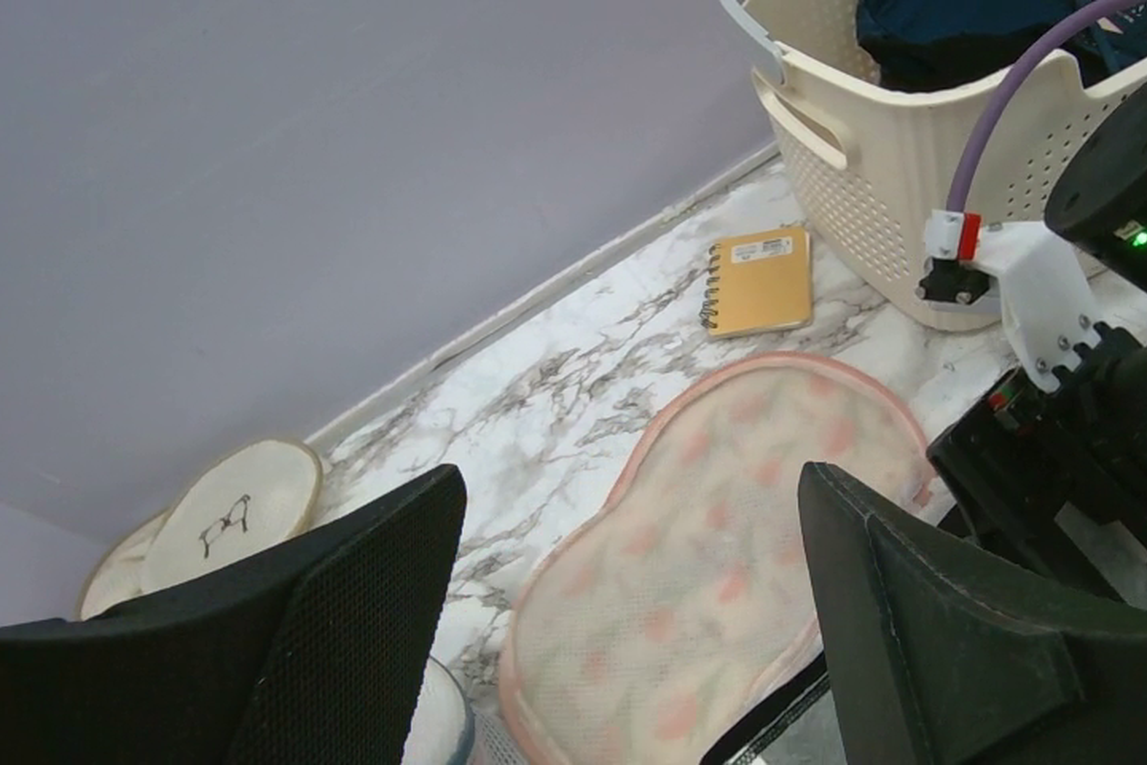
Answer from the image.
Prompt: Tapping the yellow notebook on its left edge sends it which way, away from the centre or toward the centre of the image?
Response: away from the centre

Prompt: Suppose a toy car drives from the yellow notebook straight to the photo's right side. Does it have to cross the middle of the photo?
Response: no

